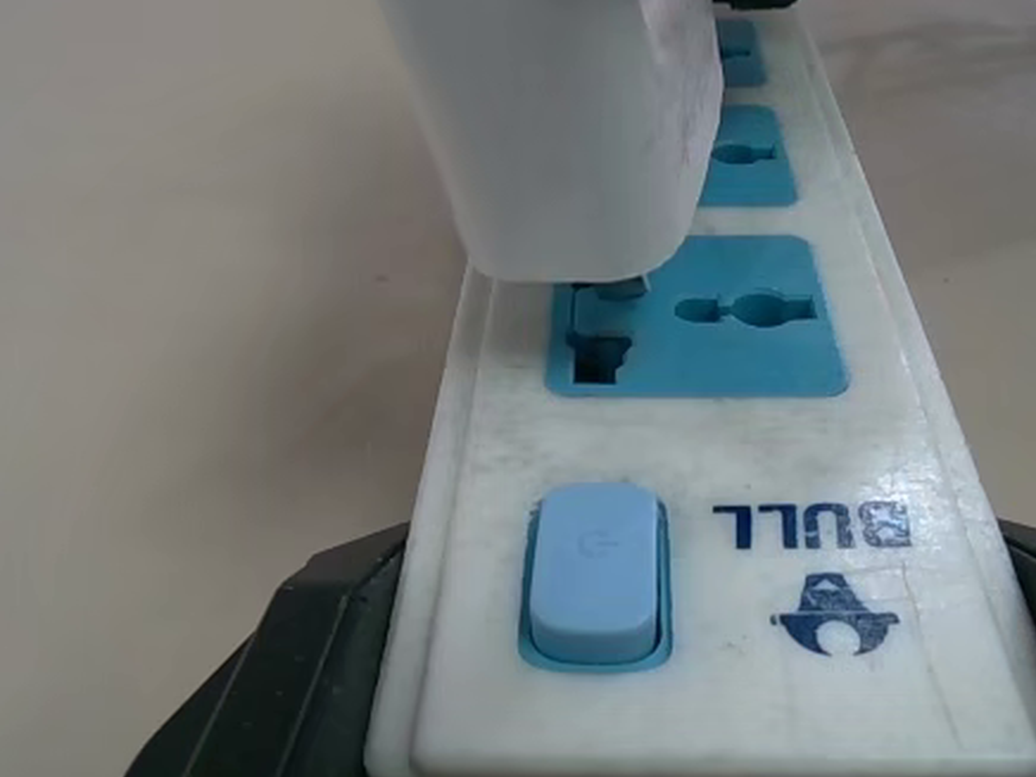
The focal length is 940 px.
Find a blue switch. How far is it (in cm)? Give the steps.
Pixel: (595, 611)
Endpoints: (531, 573), (659, 573)
Apparent size = 659 - 531 = 128 px
True size ≈ 1.1 cm
Distance from the camera = focal length · true size / apparent size = 940 · 1.1 / 128 = 8.1 cm
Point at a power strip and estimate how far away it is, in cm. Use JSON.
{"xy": [844, 721], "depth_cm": 7.4}
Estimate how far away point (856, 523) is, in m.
0.09
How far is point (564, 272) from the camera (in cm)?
9.1
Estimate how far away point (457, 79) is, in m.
0.07
